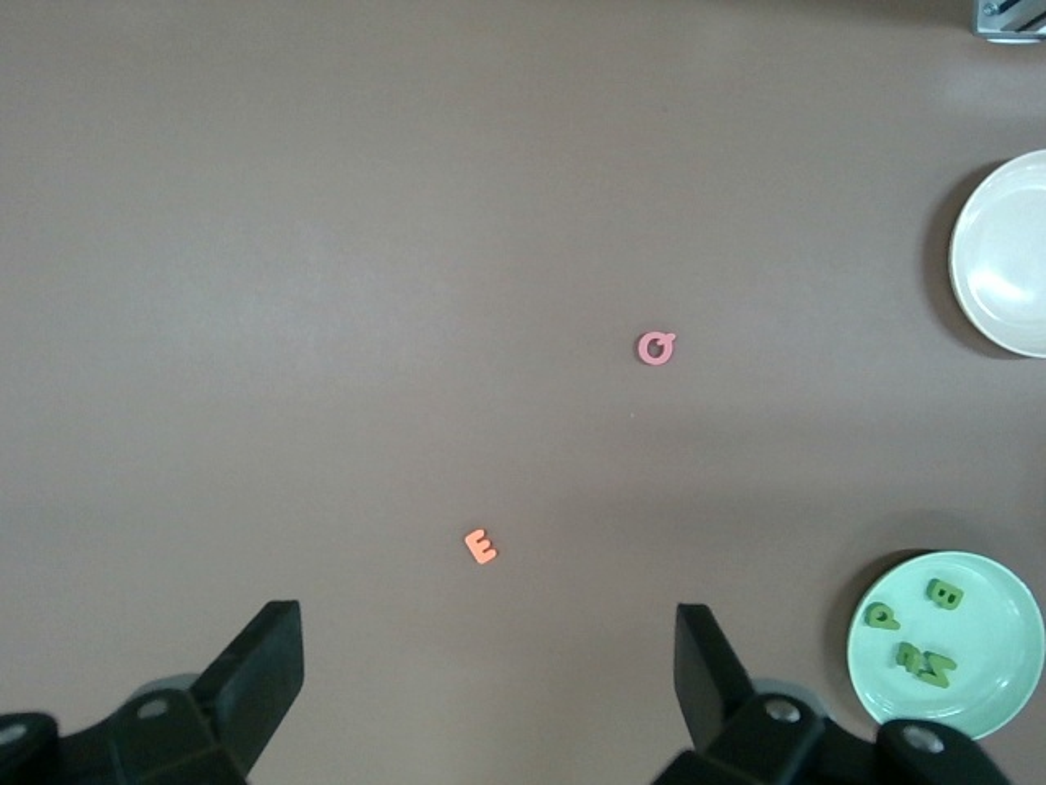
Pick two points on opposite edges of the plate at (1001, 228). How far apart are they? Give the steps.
True span ≈ 16.7 cm
Edge pixels: (997, 169), (997, 342)
Span in the image = 342 - 169 = 173 px
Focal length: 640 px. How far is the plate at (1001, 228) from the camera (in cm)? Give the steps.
Distance = focal length * true span / span in the image = 640 * 16.7 / 173 = 61.8 cm
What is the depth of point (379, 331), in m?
0.621
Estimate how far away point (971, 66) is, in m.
0.621
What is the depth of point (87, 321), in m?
0.613
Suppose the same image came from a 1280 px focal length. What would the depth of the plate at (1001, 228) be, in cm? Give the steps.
Distance = focal length * true span / span in the image = 1280 * 16.7 / 173 = 123.6 cm
